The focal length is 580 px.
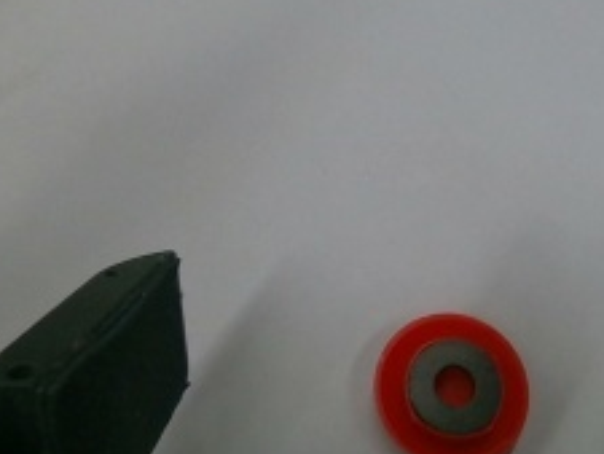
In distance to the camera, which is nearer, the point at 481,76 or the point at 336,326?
the point at 336,326

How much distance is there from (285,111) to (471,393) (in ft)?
0.260

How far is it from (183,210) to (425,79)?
2.69 inches

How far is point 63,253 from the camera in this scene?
0.426 feet

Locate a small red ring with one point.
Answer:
(449, 393)

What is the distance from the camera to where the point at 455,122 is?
14.1 cm

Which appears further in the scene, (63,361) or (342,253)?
(342,253)

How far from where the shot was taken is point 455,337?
0.358 feet

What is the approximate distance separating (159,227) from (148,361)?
0.054m

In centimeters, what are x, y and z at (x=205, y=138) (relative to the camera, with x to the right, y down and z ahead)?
(-2.2, -2.1, 14.2)

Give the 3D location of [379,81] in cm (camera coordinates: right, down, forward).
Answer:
(2.0, -3.7, 14.7)

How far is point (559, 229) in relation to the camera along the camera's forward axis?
126 millimetres

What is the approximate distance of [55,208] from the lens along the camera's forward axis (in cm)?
13.5

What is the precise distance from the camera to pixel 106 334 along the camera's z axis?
7.2 cm

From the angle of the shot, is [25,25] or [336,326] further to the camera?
[25,25]

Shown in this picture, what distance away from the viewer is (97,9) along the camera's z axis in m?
0.163

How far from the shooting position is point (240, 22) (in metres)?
0.159

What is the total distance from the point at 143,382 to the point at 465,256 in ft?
0.241
